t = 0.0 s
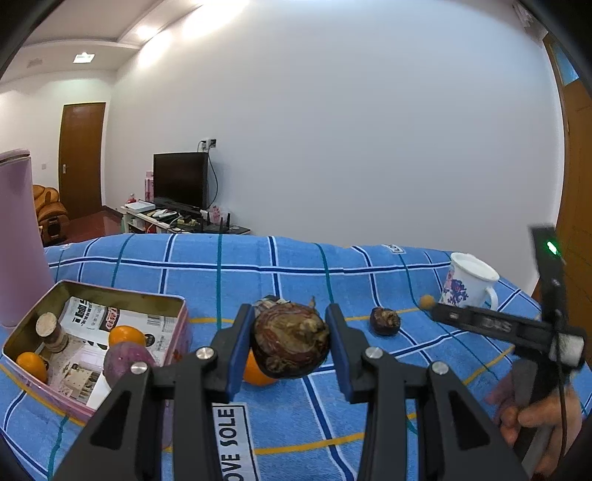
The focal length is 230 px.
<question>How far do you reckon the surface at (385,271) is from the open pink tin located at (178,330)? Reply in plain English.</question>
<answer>As the crow flies, the surface at (385,271) to the open pink tin located at (178,330) is 31.4 cm.</answer>
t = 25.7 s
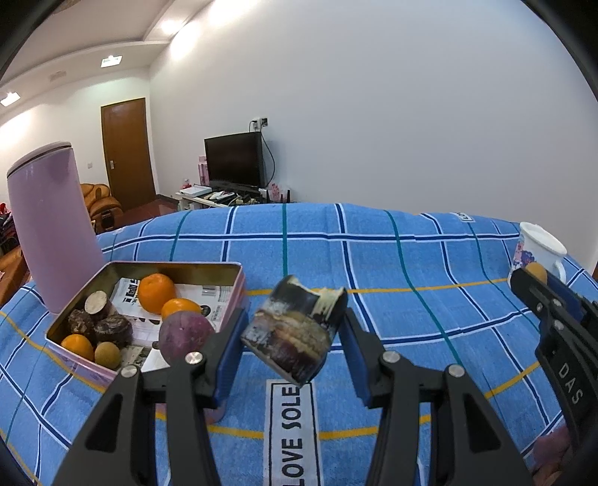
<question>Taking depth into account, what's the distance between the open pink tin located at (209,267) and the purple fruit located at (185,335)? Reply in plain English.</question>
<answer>The distance of the open pink tin located at (209,267) from the purple fruit located at (185,335) is about 10.0 cm.</answer>
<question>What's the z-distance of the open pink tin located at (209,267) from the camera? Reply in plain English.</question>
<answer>The camera sees the open pink tin located at (209,267) at a depth of 23.3 cm.</answer>
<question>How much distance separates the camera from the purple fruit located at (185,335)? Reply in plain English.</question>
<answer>In camera coordinates, the purple fruit located at (185,335) has a depth of 14.4 cm.</answer>
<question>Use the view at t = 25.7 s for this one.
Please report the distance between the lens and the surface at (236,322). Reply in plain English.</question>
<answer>In camera coordinates, the surface at (236,322) has a depth of 10.1 cm.</answer>
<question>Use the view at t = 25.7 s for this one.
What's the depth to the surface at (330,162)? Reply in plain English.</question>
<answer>The surface at (330,162) sits 137.0 cm from the camera.</answer>
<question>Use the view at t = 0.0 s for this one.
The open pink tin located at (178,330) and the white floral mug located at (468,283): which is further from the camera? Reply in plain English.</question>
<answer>In terms of distance to the camera, between the open pink tin located at (178,330) and the white floral mug located at (468,283) the larger belongs to the white floral mug.</answer>
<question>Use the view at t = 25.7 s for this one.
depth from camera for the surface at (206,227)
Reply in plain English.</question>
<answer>The depth at the surface at (206,227) is 30.9 cm.</answer>
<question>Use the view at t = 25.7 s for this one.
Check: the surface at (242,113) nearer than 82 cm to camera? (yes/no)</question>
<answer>No.</answer>
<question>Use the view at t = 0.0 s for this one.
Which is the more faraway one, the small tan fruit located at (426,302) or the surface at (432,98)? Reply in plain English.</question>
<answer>Comparing the small tan fruit located at (426,302) with the surface at (432,98), the object at greater depth is the surface at (432,98).</answer>
